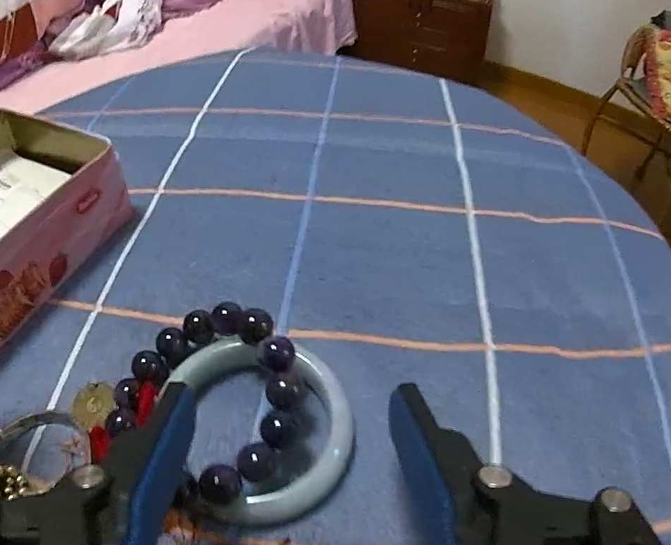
**Question:** Could you check if the spot at pixel column 596, row 208 is closer to the camera than 10 centimeters?
**Answer:** no

**Question:** As seen in the photo, which lies farther from the camera: the spot at pixel column 209, row 202 or the spot at pixel column 457, row 42?
**Answer:** The spot at pixel column 457, row 42 is farther.

**Question:** how far away is the spot at pixel column 457, row 42 from the spot at pixel column 364, row 281
**Answer:** Straight line: 155.0 centimeters.

